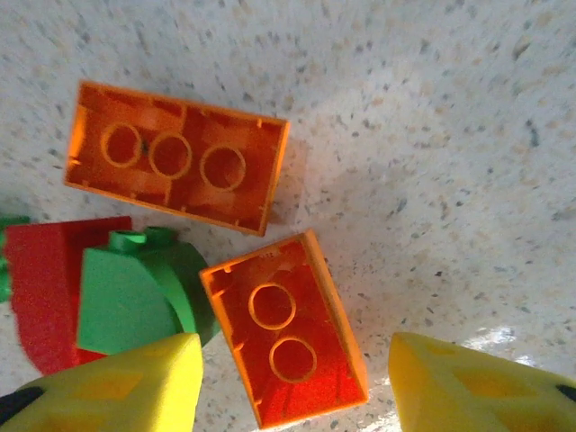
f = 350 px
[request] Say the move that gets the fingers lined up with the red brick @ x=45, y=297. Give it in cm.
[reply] left: 7.0cm, up: 0.9cm
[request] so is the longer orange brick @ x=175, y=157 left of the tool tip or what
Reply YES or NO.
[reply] YES
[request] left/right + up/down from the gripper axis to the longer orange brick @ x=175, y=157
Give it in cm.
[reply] left: 3.4cm, up: 4.3cm
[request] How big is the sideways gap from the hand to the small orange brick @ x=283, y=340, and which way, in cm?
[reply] left: 0.3cm
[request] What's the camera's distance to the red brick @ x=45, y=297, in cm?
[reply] ~9.8cm
